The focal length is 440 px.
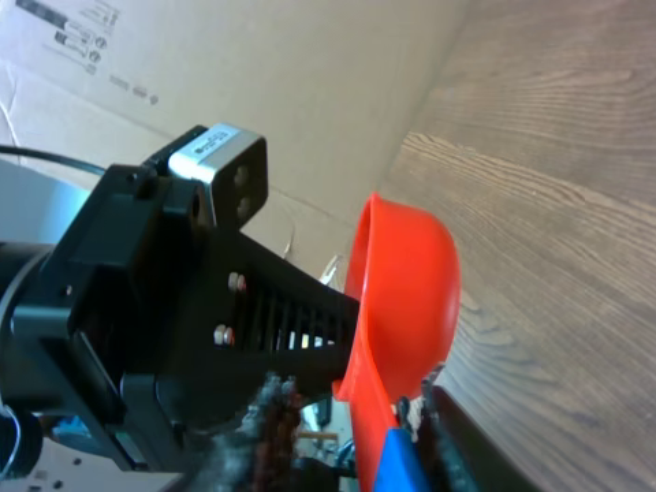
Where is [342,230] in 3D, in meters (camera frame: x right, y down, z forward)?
(0.031, -0.032, 0.902)

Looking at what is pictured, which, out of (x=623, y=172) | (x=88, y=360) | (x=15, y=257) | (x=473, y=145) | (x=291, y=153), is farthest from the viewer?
(x=291, y=153)

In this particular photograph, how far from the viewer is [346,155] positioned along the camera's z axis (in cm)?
85.5

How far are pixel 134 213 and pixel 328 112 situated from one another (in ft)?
2.402

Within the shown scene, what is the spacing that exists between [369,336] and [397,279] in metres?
0.016

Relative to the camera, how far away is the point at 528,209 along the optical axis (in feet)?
1.541

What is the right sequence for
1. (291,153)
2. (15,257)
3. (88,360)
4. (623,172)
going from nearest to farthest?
(88,360)
(15,257)
(623,172)
(291,153)

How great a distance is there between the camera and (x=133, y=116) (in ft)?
2.467

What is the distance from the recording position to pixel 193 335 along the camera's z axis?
131mm

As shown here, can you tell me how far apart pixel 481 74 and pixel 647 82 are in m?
0.321

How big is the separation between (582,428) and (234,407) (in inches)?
12.10

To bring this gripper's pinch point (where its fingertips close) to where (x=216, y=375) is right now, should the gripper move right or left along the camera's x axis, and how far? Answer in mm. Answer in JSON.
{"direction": "left", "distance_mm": 38}

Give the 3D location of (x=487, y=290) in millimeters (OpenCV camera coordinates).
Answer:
(177, 49, 480)

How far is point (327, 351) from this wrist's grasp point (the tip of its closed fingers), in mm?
49

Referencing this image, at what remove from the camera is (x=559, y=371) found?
1.182ft

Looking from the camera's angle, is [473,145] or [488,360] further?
[473,145]

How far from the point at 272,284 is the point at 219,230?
2.7 cm

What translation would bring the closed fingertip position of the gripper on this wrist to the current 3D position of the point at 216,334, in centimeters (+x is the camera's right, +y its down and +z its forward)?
(-4.0, -0.8, 4.0)

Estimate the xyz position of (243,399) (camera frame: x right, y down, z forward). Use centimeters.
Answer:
(-2.4, 4.5, 13.2)

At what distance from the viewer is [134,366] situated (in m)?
0.124

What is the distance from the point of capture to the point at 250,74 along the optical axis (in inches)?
30.18

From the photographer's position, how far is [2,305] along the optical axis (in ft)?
0.435

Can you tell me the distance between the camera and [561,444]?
334mm

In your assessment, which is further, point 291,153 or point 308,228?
point 308,228

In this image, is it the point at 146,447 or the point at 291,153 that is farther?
the point at 291,153

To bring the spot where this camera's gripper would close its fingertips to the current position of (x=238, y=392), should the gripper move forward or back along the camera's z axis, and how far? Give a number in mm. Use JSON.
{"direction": "forward", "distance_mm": 35}

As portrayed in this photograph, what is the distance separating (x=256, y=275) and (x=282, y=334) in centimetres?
2.2
